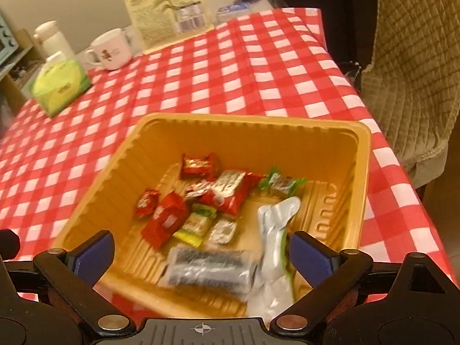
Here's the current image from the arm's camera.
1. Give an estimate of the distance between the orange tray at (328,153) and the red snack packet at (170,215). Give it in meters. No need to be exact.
0.17
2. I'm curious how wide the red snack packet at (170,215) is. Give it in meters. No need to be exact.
0.03
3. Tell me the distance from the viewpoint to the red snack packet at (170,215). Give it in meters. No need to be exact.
0.31
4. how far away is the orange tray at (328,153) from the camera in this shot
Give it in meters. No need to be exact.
0.28
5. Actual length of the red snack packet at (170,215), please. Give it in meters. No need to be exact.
0.06
